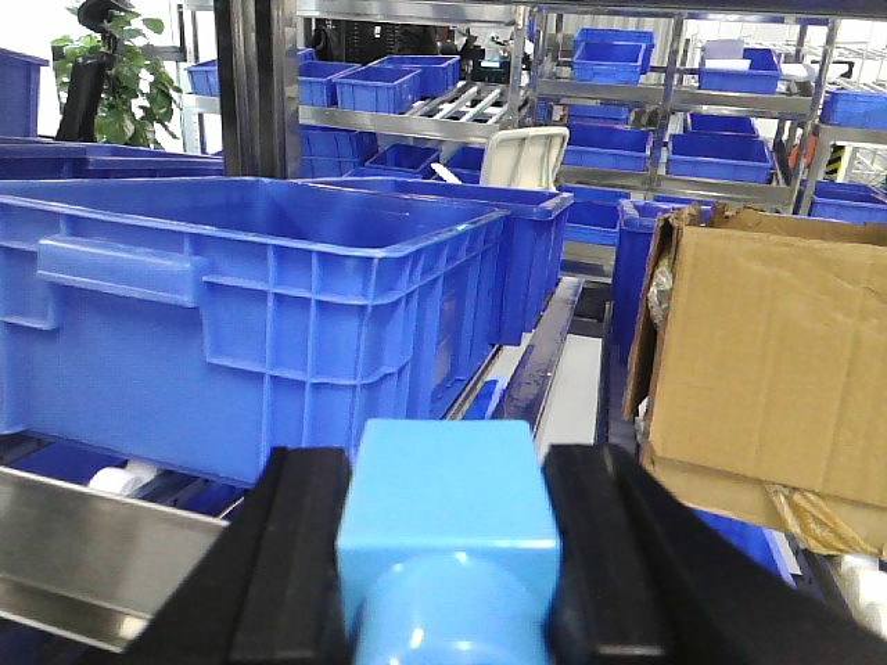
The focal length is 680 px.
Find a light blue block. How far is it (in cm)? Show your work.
Location: (448, 546)
Edge pixels: (337, 542), (559, 542)
Apparent span = 559 − 337 = 222 px
Physical span ≈ 2.9 cm
Depth = focal length × physical span / apparent span = 680 × 2.9 / 222 = 8.9 cm
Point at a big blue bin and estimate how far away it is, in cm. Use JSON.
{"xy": [198, 324], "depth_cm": 41.9}
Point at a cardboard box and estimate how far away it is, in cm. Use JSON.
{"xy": [762, 374], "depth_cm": 44.6}
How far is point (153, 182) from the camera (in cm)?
64.0
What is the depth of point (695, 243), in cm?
44.2
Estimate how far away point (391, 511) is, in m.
0.095
